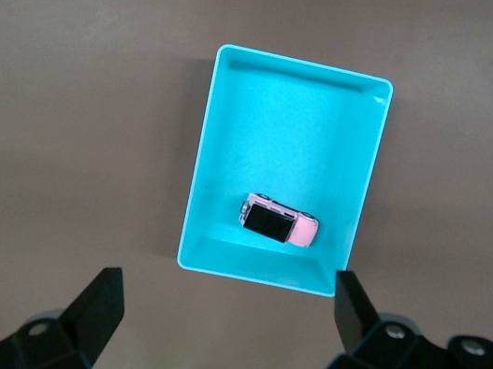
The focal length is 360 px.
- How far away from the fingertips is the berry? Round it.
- berry not visible
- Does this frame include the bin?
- yes
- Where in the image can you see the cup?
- not visible
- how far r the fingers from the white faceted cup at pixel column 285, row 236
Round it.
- not in the image
